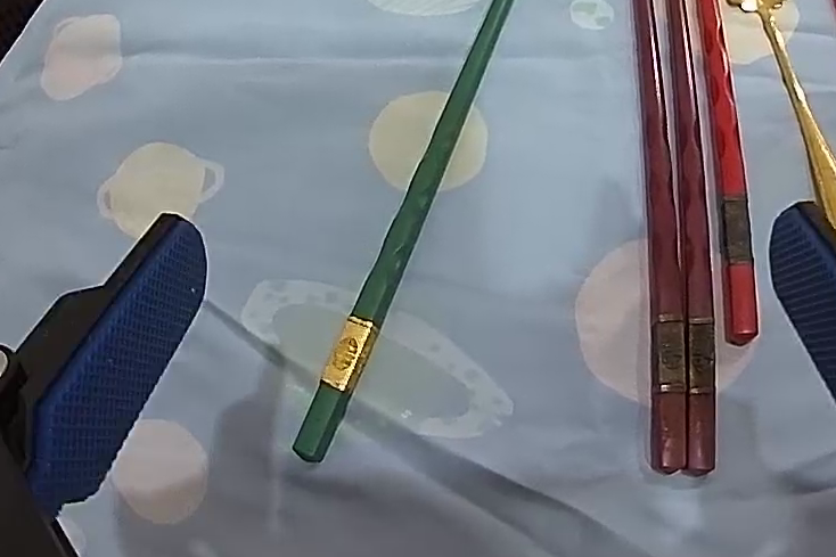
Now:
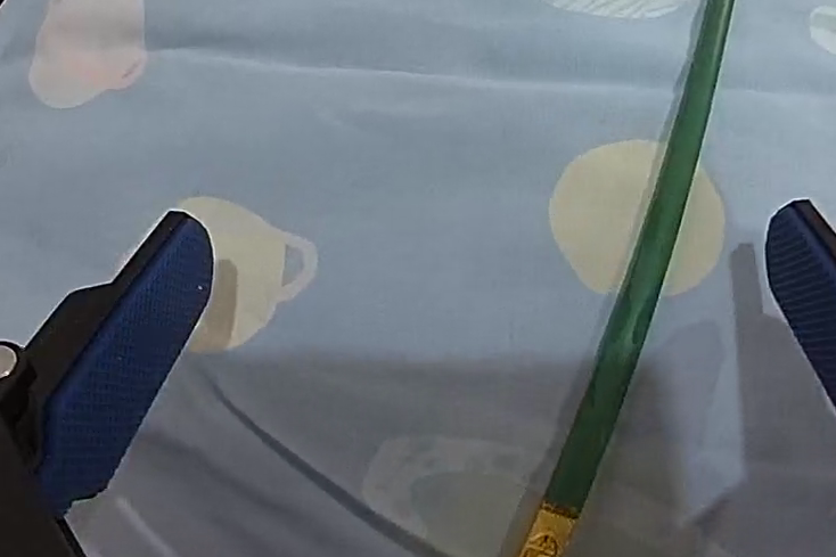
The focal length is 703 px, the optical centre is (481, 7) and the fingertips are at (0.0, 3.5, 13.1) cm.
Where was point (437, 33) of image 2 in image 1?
[305, 33]
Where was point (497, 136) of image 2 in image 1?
[338, 94]
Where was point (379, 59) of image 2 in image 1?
[268, 52]
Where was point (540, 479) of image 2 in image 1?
[350, 306]
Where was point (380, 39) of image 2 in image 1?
[269, 39]
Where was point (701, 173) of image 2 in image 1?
[473, 111]
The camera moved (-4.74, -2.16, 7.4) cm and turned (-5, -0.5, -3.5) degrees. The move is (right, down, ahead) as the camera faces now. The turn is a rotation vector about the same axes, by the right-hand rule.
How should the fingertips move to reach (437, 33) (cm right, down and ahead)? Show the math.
Same point in image 1: (305, 33)
Lens distortion: small
Corrected for the turn = (305, 33) rotated by (5, 0.5, 3.5) degrees = (312, -39)
Shift in x = 312 - 437 = -125 px
Pixels from centre = 312 - 481 = -169 px
Depth = (focal length * move right - pixels from centre * move ahead) / shift = (703 * (-4.74) - (-169) * 7.4) / (-125) = (-3332.22 - (-1250.6)) / (-125) = -2081.62 / (-125) = 16.7 cm
Right of the camera = (x - centre x) * depth / focal length = (437 - 481) * 16.7 / 703 = -1.0 cm
Down from the camera = (y - centre y) * depth / focal length = (33 - 7) * 16.7 / 703 = 0.6 cm
From the fingertips = (right, down, depth) - fingertips = (-1.0, 0.6, 16.7) - (0.0, 3.5, 13.1) = (-1.0, -2.9, 3.6) cm
Would closing now pinch that exact spot? no
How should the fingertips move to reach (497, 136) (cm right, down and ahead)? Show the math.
Same point in image 1: (338, 94)
Lens distortion: small
Corrected for the turn = (338, 94) rotated by (5, 0.5, 3.5) degrees = (342, 24)
Shift in x = 342 - 497 = -155 px
Pixels from centre = 342 - 481 = -139 px
Depth = (focal length * move right - pixels from centre * move ahead) / shift = (703 * (-4.74) - (-139) * 7.4) / (-155) = (-3332.22 - (-1028.6)) / (-155) = -2303.62 / (-155) = 14.9 cm
Right of the camera = (x - centre x) * depth / focal length = (497 - 481) * 14.9 / 703 = 0.3 cm
Down from the camera = (y - centre y) * depth / focal length = (136 - 7) * 14.9 / 703 = 2.7 cm
From the fingertips = (right, down, depth) - fingertips = (0.3, 2.7, 14.9) - (0.0, 3.5, 13.1) = (0.3, -0.8, 1.8) cm
Would closing now pinch that exact spot? no
